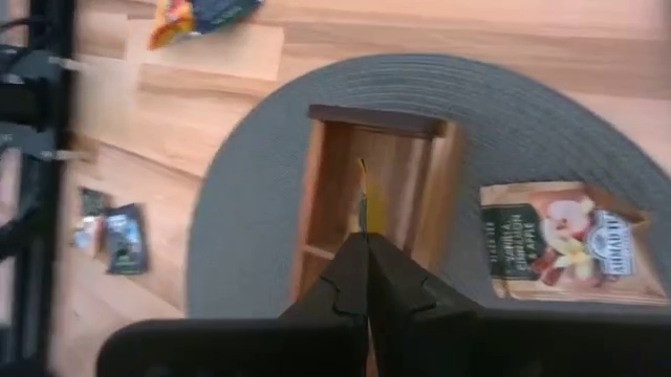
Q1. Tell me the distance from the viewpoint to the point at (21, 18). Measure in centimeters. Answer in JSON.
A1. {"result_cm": 41.2}

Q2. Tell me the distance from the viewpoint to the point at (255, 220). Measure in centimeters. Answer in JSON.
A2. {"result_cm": 28.2}

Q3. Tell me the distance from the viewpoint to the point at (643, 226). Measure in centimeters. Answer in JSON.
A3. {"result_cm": 16.2}

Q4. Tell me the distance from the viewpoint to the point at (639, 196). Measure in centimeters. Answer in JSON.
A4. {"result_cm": 16.7}

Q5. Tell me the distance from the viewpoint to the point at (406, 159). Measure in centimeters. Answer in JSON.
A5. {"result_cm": 20.6}

